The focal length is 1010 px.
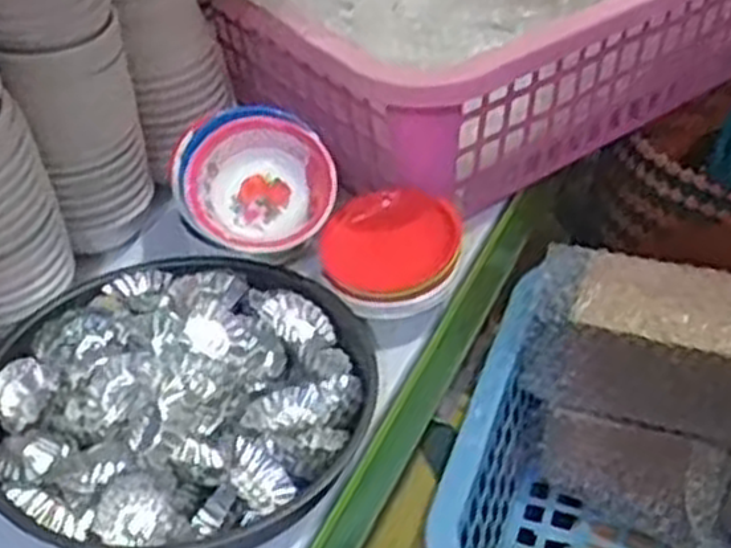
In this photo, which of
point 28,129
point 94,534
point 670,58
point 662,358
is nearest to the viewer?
point 94,534

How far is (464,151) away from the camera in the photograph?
0.660 m

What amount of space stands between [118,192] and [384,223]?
18.2 cm

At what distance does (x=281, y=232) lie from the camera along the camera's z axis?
2.008ft

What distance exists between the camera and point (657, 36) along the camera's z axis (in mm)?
716

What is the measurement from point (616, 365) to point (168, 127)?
1.137ft

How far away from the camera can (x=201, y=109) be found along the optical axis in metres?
0.711

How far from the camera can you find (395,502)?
0.703 meters

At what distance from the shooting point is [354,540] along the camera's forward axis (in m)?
0.685

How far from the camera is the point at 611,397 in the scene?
709 millimetres

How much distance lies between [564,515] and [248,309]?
31.4 centimetres

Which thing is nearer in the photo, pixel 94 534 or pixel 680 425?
pixel 94 534

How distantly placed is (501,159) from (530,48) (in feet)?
0.299

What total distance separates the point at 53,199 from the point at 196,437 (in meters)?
0.181

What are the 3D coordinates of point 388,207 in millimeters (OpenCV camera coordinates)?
(15, -42, 633)

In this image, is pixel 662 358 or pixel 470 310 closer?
pixel 662 358

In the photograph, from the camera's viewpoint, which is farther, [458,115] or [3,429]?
[458,115]

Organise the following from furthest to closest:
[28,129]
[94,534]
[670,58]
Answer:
[670,58] → [28,129] → [94,534]

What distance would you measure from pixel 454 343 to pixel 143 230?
0.244 m

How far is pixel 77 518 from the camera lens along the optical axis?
0.512 meters

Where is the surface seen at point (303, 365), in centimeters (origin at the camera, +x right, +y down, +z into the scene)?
(-3.5, 5.2, 57.6)

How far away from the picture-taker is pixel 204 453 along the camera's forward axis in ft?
1.767

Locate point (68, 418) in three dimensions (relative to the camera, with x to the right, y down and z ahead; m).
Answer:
(-0.160, 0.078, 0.553)
